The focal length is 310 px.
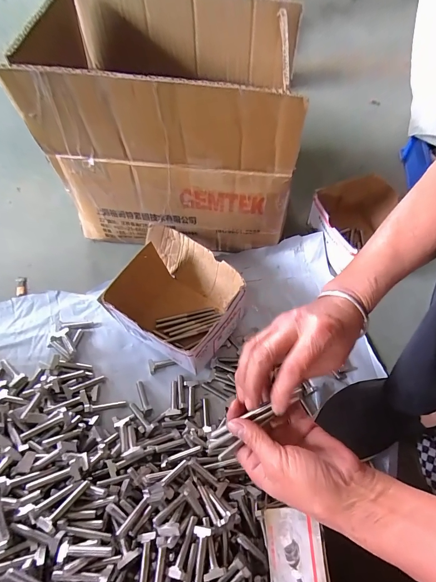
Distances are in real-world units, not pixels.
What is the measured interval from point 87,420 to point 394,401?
387 millimetres

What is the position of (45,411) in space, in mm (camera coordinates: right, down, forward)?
(-223, 163, 413)

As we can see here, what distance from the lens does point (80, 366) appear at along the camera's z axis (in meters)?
0.466

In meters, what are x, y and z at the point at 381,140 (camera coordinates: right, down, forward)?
(0.409, -0.361, 0.783)

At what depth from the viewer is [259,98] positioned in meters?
0.360

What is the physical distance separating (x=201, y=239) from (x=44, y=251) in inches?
10.55

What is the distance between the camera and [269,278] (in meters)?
0.555

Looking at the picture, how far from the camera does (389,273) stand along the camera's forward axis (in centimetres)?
29.2

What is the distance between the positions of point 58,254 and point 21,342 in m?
0.159

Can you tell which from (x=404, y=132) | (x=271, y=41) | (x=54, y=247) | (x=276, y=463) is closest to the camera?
(x=276, y=463)

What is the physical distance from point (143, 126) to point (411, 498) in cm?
46.7

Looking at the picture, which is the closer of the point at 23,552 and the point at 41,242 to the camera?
the point at 23,552

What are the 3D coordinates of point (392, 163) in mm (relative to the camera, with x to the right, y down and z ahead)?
(422, -295, 747)

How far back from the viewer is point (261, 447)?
0.765 ft

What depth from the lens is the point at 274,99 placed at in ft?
1.175

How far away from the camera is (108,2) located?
52.9 cm

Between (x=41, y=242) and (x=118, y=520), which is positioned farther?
(x=41, y=242)

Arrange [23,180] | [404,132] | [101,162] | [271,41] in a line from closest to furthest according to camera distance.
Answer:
[101,162] < [271,41] < [23,180] < [404,132]

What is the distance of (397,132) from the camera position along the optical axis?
0.788 meters

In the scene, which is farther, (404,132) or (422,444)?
(404,132)

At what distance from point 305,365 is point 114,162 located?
0.385 metres

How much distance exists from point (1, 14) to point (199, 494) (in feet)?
4.084
